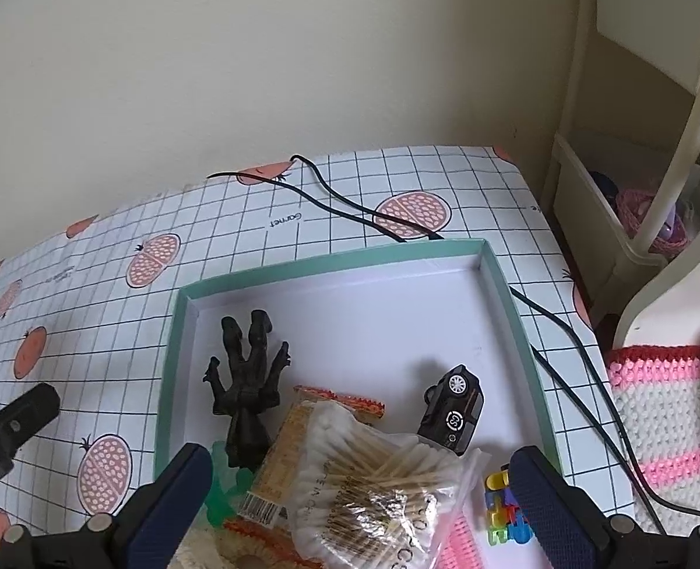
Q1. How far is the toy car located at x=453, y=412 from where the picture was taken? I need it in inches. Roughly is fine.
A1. About 7 in

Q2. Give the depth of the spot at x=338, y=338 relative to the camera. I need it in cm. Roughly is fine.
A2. About 23 cm

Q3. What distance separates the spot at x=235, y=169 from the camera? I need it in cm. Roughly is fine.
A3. About 41 cm

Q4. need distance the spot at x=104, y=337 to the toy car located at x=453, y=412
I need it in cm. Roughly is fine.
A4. About 31 cm

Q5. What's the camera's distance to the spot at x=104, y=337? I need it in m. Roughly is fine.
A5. About 0.28 m

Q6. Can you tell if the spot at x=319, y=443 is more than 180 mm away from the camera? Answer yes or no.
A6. No

